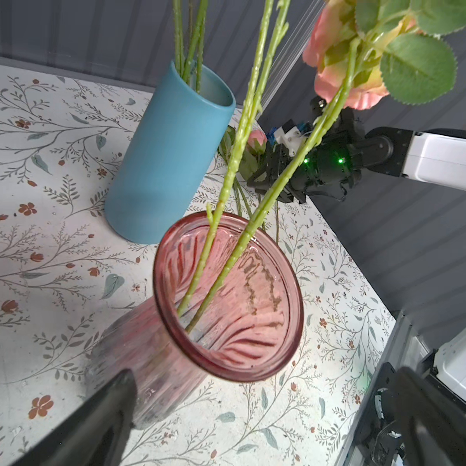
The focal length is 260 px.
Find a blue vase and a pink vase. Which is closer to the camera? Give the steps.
Blue vase: pixel (172, 149), depth ≈ 26.7 cm
Pink vase: pixel (260, 329), depth ≈ 17.6 cm
Depths: 17.6 < 26.7
Closer: pink vase
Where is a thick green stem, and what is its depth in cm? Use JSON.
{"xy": [327, 119], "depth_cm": 15.8}
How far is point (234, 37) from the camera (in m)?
0.61
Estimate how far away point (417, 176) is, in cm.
33.9
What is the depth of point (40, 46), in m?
0.42
